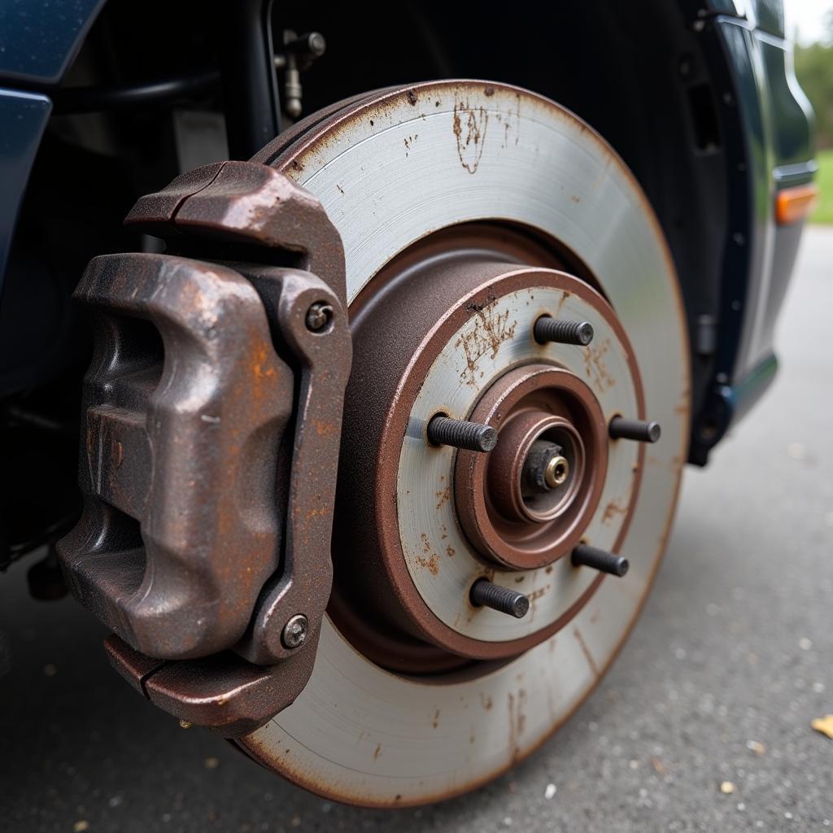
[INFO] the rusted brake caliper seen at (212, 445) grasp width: 91 millimetres
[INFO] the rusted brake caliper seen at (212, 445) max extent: 204 millimetres
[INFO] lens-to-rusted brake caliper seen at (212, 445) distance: 412 millimetres
